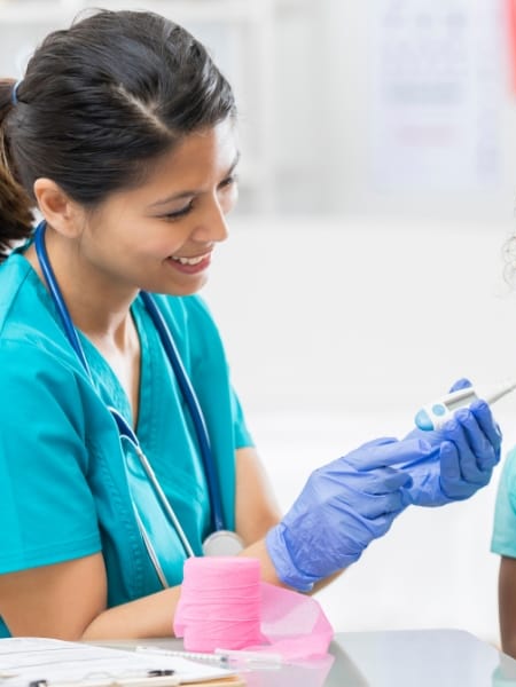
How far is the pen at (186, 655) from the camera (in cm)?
178.1
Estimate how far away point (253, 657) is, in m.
1.788
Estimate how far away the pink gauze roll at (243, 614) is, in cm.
180.5
